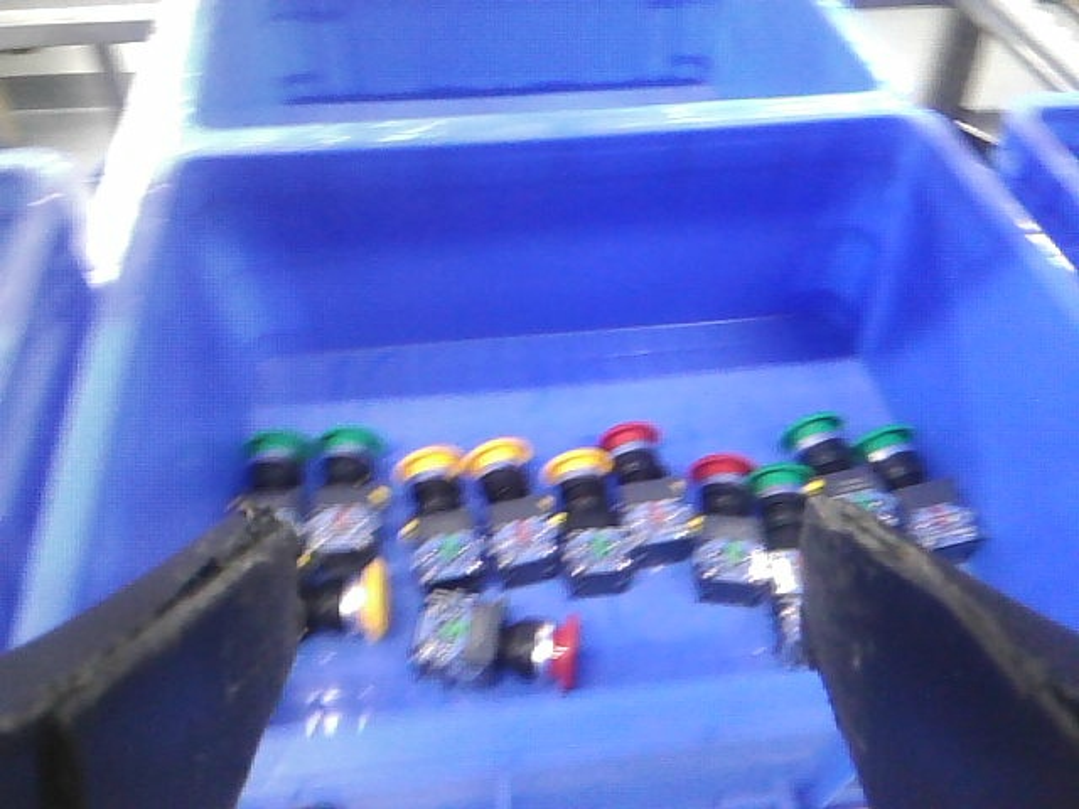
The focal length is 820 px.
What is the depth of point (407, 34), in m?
0.72
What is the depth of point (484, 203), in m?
0.47
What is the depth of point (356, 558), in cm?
42.5
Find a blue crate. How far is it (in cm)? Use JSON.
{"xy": [1039, 144], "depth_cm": 45.4}
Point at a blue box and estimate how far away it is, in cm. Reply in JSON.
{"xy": [272, 63], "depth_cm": 68.9}
